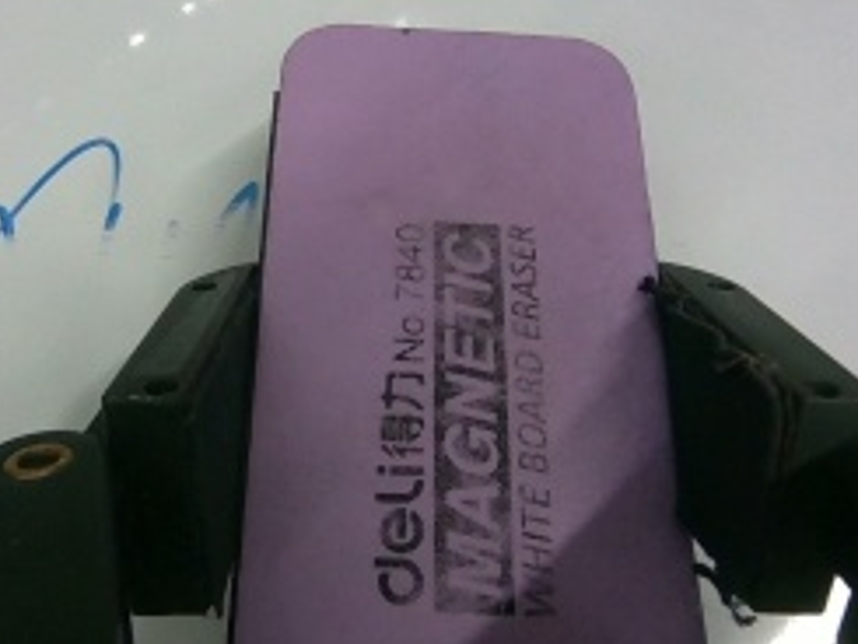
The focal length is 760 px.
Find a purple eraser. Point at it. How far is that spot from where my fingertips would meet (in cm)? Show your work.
Where the fingertips would meet: at (446, 348), depth ≈ 11.4 cm
Purple eraser: at (467, 586), depth ≈ 7.5 cm
Ahead = object depth − fingertip depth = 7.5 − 11.4 = -3.9 cm
Right of the fingertips ≈ -0.1 cm
Down from the fingertips ≈ 2.1 cm
Distance = √(ahead² + right² + down²) = √((-3.9)² + (-0.1)² + 2.1²) = 4.4 cm
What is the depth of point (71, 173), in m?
0.14
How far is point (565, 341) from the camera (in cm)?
8.5
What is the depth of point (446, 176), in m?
0.09
